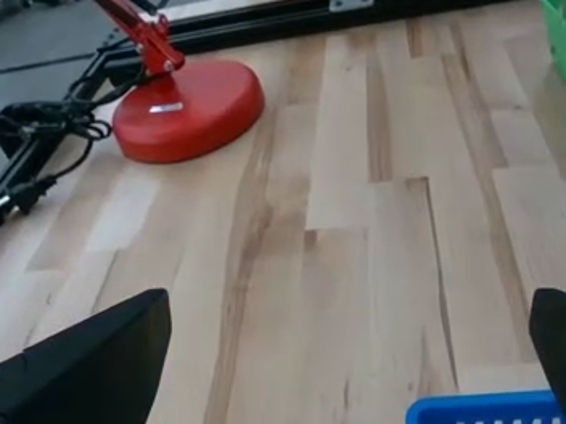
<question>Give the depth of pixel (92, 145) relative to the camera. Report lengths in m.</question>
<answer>0.486 m.</answer>
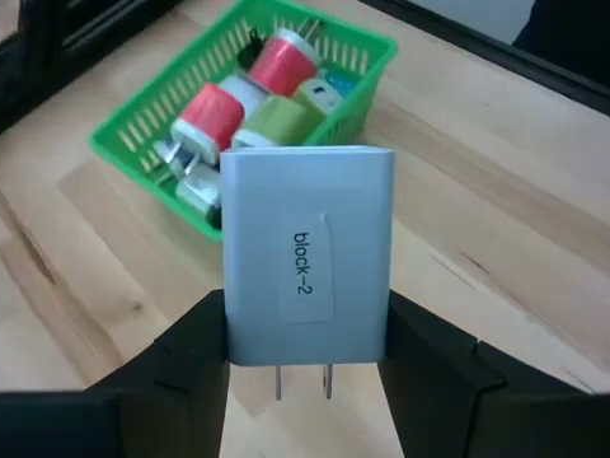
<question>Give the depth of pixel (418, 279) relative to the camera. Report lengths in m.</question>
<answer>0.223 m.</answer>
